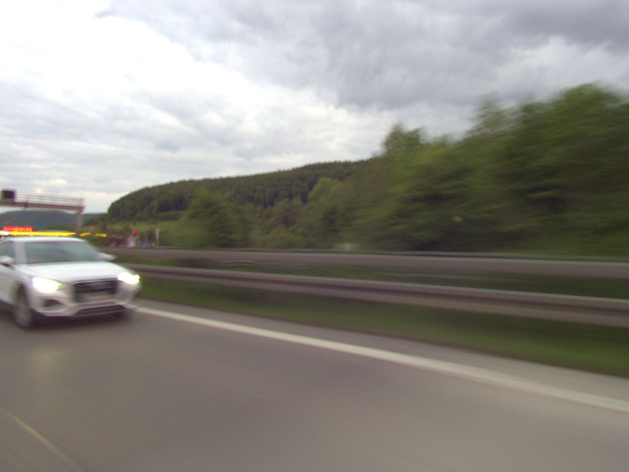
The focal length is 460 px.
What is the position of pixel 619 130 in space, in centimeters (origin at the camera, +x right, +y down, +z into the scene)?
(2325, -780, 3568)

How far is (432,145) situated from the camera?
46.3m

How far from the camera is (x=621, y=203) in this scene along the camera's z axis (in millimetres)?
30749

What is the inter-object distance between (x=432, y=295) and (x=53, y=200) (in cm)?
6368

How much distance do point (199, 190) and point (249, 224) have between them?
12.8 metres

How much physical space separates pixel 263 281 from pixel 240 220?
2558 inches

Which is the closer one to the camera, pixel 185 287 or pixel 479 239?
pixel 185 287

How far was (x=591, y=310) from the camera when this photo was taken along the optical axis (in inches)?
218

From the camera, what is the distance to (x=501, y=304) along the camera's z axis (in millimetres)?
6192

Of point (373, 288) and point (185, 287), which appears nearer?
point (373, 288)

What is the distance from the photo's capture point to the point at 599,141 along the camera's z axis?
33363 mm

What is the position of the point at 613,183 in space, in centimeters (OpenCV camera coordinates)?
(2123, -364, 3340)

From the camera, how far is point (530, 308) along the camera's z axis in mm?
5946

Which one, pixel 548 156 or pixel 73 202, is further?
pixel 73 202

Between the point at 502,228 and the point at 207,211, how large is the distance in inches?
1626

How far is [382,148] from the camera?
72.8m

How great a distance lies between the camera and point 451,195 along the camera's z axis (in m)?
39.9

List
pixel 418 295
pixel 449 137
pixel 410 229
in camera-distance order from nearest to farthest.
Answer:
pixel 418 295 < pixel 410 229 < pixel 449 137

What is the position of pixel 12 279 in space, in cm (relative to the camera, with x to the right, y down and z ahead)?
(-688, 96, 1037)

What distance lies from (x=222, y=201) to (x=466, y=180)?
123 ft

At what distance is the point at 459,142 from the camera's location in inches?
1765

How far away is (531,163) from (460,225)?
8604 mm

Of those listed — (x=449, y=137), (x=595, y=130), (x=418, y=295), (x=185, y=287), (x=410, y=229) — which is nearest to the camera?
(x=418, y=295)
